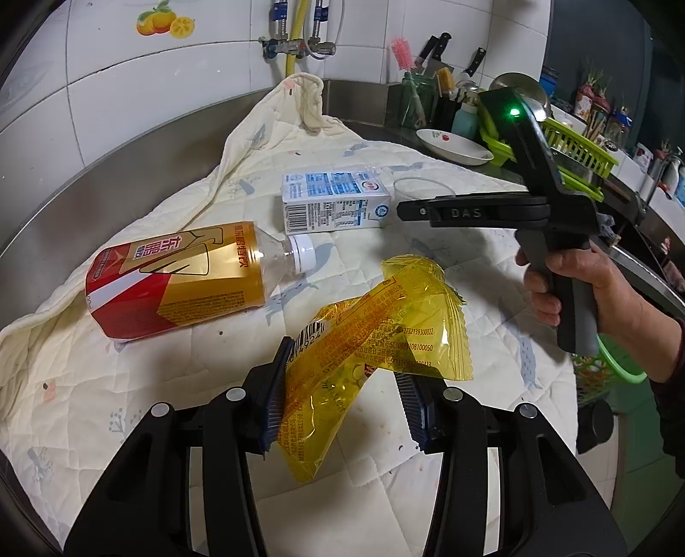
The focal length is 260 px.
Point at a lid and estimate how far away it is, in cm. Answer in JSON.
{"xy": [303, 248], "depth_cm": 19.0}
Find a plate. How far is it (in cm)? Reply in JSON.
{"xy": [460, 148], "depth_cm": 54.1}
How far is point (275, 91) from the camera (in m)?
0.374
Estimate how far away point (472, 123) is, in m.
0.542
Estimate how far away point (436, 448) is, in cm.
6.2
